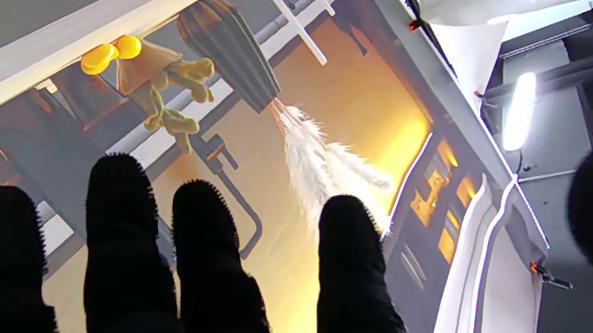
Operator: Please identify which of the surface at (308, 42) and the surface at (65, 76) is nearest the camera.
Options: the surface at (308, 42) | the surface at (65, 76)
Robot: the surface at (65, 76)
Operator: For the log: distance between the surface at (526, 332) and the surface at (69, 199)?
Options: 666 mm | 416 mm | 1065 mm
Robot: 1065 mm
Operator: Need depth of the surface at (36, 7) from the camera.
Options: 816 mm | 1300 mm | 321 mm | 512 mm
Robot: 512 mm
Operator: Which one is closer to the lens, the surface at (409, 120) or the surface at (69, 199), in this image?
Options: the surface at (409, 120) | the surface at (69, 199)
Robot: the surface at (69, 199)
Operator: At what distance from the camera does the surface at (449, 61) appear?
Options: 1270 mm | 648 mm
Robot: 1270 mm
Operator: Depth estimate for the surface at (526, 332), please.
Options: 1151 mm | 563 mm | 2354 mm | 4817 mm
Robot: 1151 mm
